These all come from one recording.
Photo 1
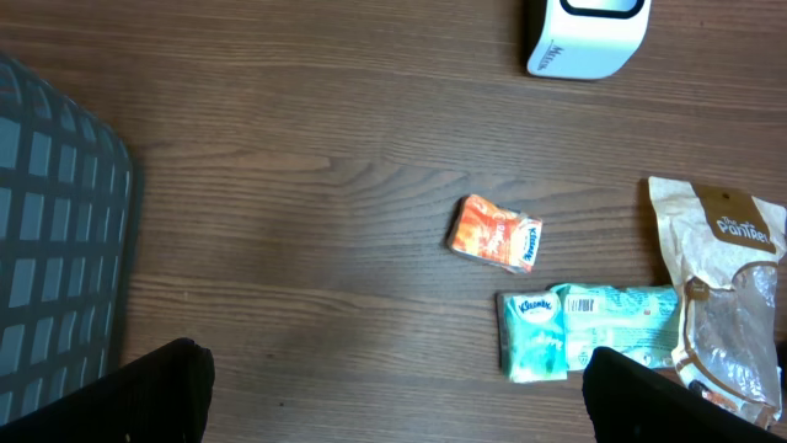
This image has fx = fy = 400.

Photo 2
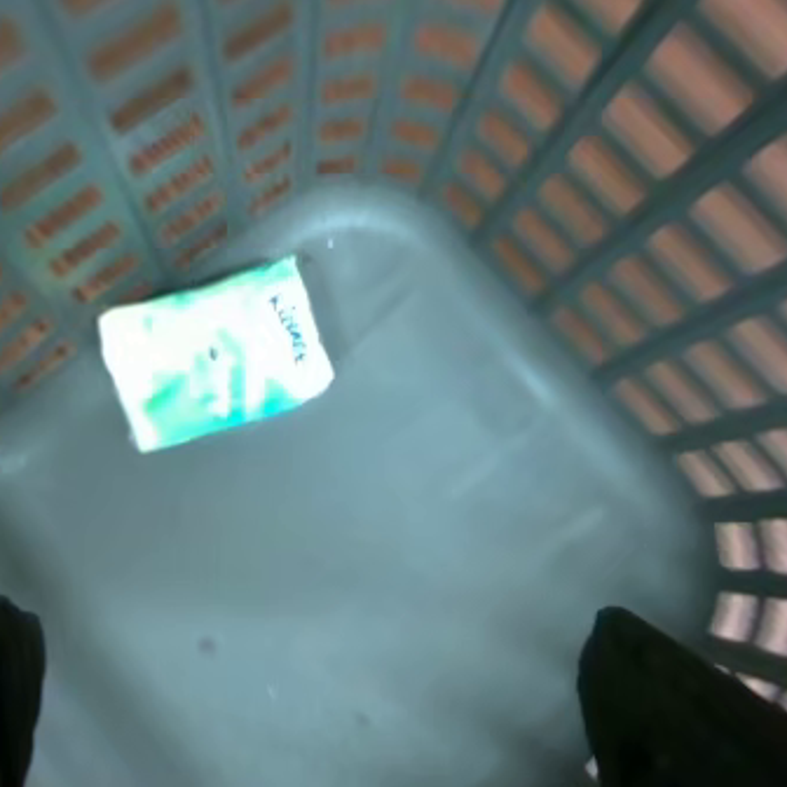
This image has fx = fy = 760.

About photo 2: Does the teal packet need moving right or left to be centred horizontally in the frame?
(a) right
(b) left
a
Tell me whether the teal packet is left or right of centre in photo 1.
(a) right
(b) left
a
